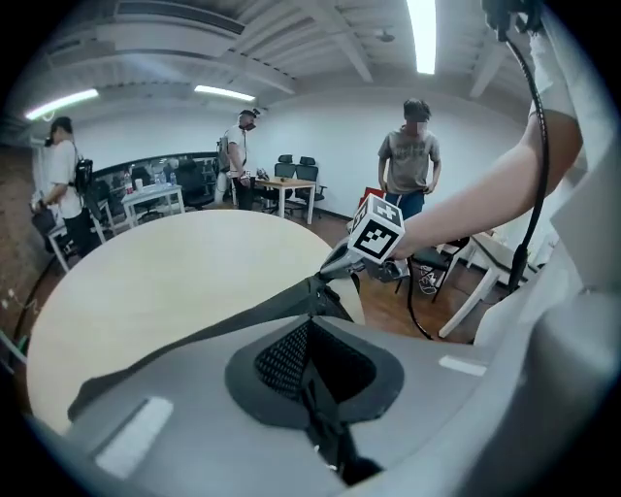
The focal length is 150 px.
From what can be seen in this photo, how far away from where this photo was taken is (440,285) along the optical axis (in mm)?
1145

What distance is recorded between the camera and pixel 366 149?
2.335 meters

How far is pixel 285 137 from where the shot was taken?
10.074ft

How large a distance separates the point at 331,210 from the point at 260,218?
2.731m

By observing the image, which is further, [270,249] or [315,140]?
[315,140]

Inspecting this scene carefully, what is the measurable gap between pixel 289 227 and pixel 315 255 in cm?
20.0

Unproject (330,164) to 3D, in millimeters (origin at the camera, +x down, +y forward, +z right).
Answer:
(-1702, 2812, 407)

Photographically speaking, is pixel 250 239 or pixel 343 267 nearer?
pixel 343 267

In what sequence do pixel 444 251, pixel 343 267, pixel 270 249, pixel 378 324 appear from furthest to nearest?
pixel 444 251 > pixel 378 324 > pixel 270 249 > pixel 343 267

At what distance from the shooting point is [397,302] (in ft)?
3.921

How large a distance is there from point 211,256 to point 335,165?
303.7 cm

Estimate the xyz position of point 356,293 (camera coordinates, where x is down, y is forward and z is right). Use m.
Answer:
(0.101, 0.292, 0.096)

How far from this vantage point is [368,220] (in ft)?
0.676

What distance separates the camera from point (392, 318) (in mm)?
1040

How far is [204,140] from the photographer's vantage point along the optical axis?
9.123 feet

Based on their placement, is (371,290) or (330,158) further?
(330,158)

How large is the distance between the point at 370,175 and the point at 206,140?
13.461ft

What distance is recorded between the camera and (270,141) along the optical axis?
332.0 cm

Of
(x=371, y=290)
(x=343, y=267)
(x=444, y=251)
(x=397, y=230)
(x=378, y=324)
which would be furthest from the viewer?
(x=444, y=251)

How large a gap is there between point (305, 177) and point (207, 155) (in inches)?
112.37

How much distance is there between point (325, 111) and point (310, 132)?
566mm

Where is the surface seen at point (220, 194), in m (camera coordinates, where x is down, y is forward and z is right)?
(-0.623, 1.560, -1.095)

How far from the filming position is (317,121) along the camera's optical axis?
8.362 feet
